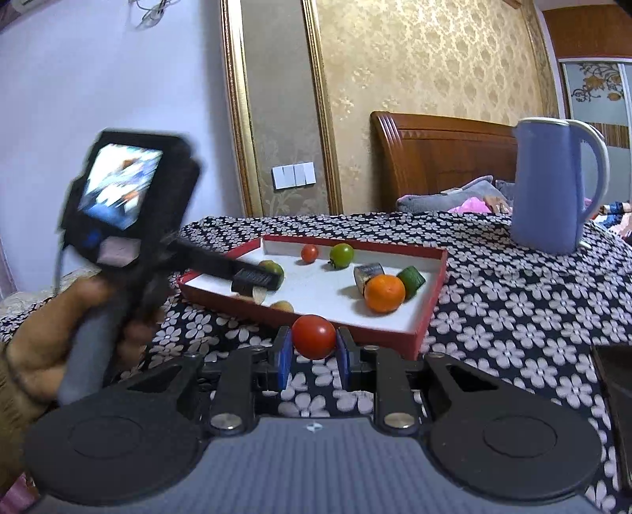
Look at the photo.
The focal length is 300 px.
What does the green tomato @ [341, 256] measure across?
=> 3.4 centimetres, roughly.
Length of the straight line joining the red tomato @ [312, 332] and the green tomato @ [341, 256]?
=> About 29.2 centimetres apart.
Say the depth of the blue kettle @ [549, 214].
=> The camera is 37.4 centimetres from the blue kettle @ [549, 214].
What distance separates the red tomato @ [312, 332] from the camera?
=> 13.3 centimetres from the camera.
